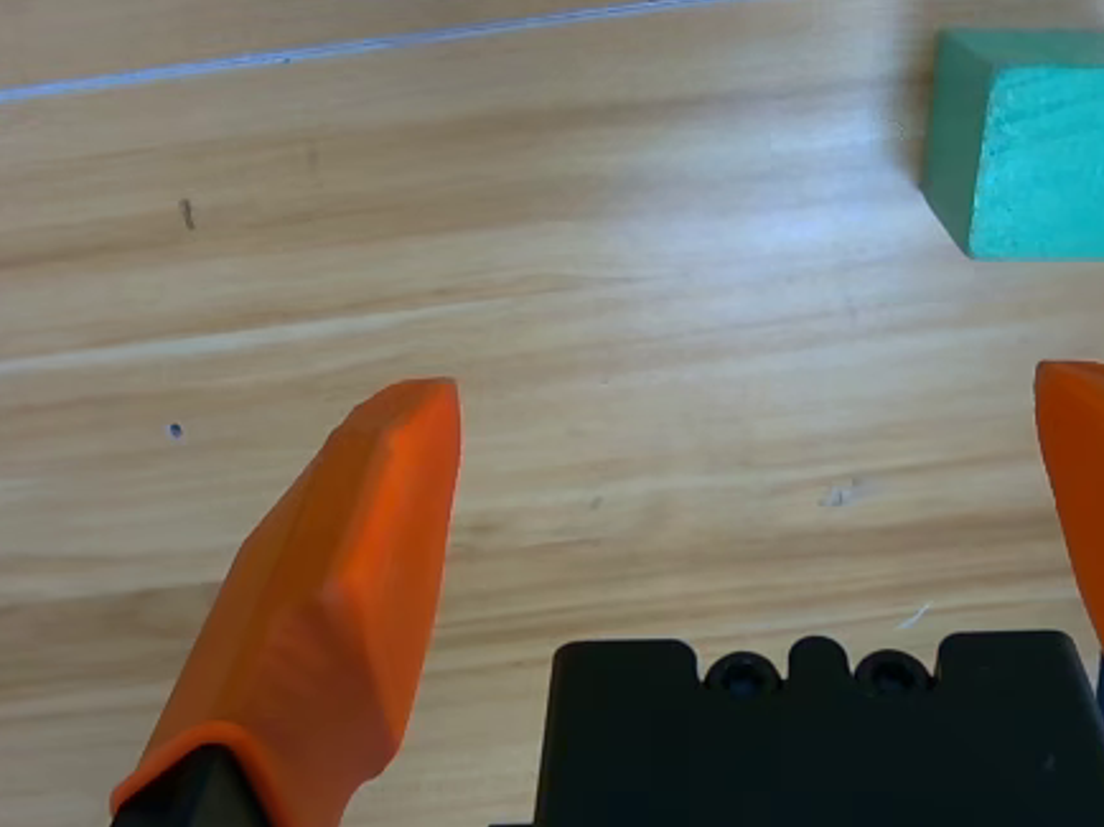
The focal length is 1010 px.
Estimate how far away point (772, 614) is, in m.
0.305
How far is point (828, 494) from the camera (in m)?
0.285
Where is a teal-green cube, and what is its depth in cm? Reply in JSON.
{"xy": [1054, 138], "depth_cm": 19.7}
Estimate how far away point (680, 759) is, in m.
0.072
